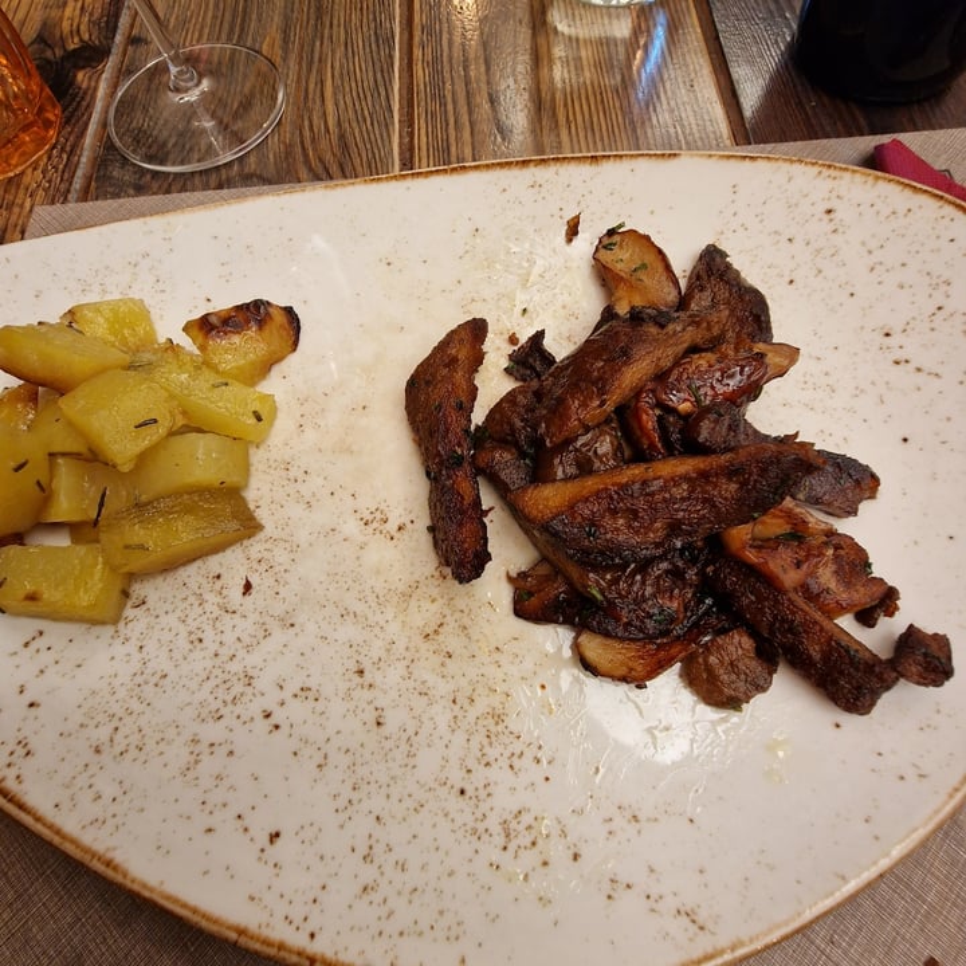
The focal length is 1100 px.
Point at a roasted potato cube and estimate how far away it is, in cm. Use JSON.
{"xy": [176, 530], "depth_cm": 29.3}
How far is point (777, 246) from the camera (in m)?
0.33
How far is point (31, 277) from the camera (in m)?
0.34
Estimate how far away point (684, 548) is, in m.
0.29
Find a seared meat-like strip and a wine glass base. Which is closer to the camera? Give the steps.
Seared meat-like strip: pixel (658, 502), depth ≈ 27.7 cm
Wine glass base: pixel (197, 110), depth ≈ 43.7 cm
Compare the depths: 27.7 < 43.7
Closer: seared meat-like strip
